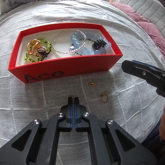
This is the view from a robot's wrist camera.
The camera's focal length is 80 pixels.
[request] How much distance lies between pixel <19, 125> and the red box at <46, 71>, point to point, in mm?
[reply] 113 mm
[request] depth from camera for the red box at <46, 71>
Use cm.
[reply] 10.2 cm
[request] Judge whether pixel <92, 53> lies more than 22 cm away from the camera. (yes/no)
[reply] no
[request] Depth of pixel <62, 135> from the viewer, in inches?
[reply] 4.1 in
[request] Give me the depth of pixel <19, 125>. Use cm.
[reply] 9.0 cm
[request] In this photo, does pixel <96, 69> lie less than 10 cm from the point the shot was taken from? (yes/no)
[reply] no
